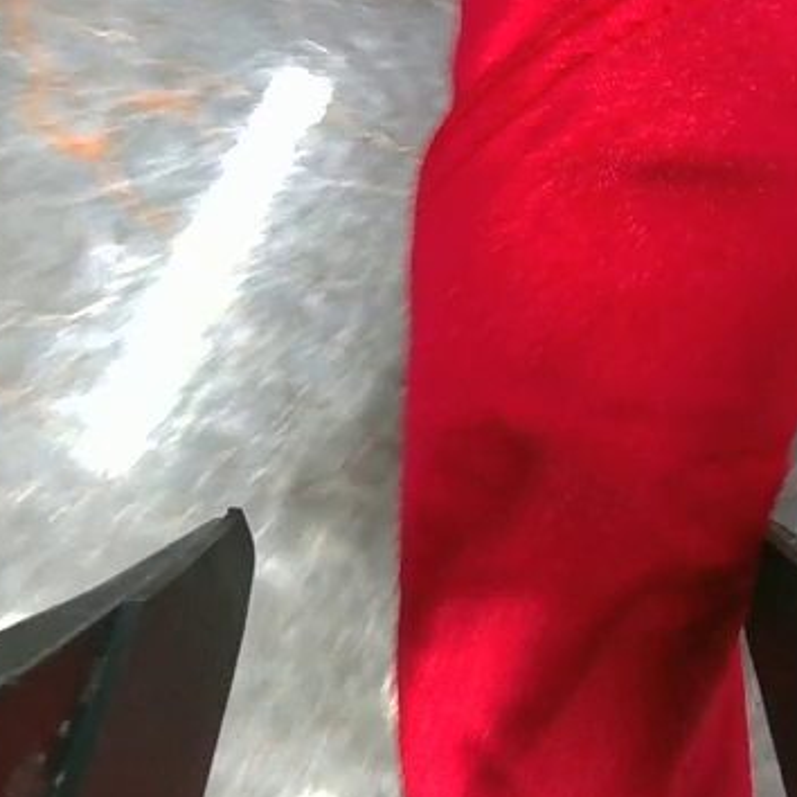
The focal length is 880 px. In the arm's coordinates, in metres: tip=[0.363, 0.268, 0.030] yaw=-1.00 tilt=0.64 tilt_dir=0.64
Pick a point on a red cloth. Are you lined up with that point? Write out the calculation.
Red cloth: pixel (699, 52)
Where the gripper would land if it went straight down: (491, 539)
Offset right in the picture ≈ 0.029 m
Offset up in the picture ≈ 0.075 m
Picture right, in the arm's axes = (cos(yaw), sin(yaw)) = (cos(-1.00), sin(-1.00)) = (0.540, -0.841)
Picture up, in the arm's axes = (-sin(yaw), cos(yaw)) = (0.841, 0.540)
Move = offset right × picture right + offset up × picture up = 0.029 × (0.540, -0.841) + 0.075 × (0.841, 0.540) = (0.079, 0.016) m
Goal = tip + move = (0.363, 0.268) + (0.079, 0.016) = (0.442, 0.284) m
Distance to move = √(0.079² + 0.016²) = 0.081 m
Lined up (within 0.02 m)? 0.081 ≥ 0.02, so no
